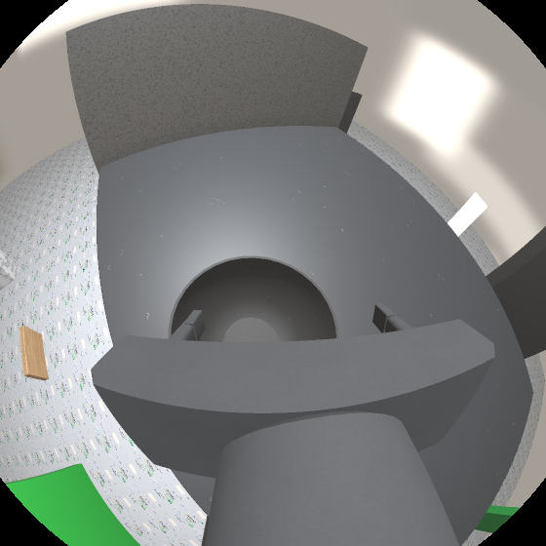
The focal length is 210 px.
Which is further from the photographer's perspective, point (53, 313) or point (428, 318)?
point (53, 313)

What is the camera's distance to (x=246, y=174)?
431 millimetres

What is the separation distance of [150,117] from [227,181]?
303 mm

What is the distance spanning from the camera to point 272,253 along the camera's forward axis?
33.3 cm

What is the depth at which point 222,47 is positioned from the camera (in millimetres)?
299

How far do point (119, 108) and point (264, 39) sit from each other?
413 mm

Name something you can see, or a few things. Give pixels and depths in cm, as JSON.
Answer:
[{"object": "bowl", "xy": [255, 303], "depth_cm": 27.4}]

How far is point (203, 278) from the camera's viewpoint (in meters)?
0.223

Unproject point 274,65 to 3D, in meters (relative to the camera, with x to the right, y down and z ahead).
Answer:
(0.004, -0.596, 0.403)

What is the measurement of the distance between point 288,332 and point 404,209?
480mm

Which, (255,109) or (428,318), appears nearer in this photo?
(428,318)

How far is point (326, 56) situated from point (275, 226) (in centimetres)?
64.7

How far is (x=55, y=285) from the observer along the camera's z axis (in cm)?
103.6

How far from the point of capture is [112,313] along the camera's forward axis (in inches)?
9.35

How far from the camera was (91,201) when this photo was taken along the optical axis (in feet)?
4.886

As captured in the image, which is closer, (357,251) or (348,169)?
(357,251)

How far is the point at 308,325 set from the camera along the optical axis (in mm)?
251

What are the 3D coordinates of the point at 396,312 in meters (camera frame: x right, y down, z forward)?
(0.212, 0.068, 0.318)
